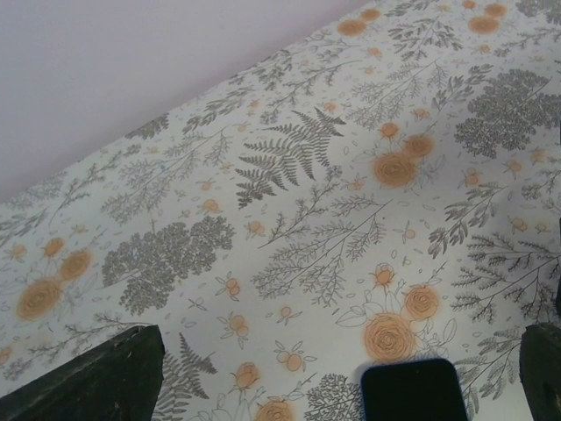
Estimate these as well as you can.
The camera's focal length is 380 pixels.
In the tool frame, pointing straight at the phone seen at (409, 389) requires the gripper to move down.
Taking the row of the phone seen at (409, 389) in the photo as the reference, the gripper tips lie above it.
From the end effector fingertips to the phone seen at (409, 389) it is 20.8 centimeters.
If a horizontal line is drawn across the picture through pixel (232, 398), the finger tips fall above it.
